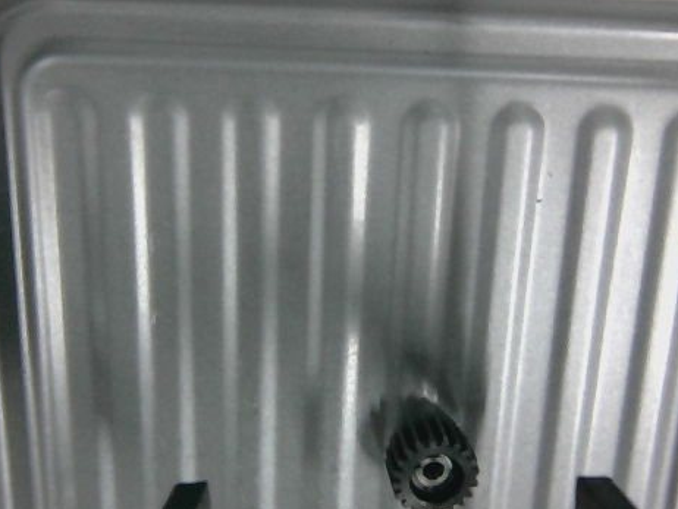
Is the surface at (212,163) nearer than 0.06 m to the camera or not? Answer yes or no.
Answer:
no
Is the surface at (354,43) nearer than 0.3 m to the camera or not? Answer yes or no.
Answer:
yes
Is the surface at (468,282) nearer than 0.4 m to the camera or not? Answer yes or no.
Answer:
yes
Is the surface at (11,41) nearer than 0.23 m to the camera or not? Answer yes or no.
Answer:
yes
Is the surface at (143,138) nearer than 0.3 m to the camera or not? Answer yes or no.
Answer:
yes
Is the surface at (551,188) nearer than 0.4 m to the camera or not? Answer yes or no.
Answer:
yes
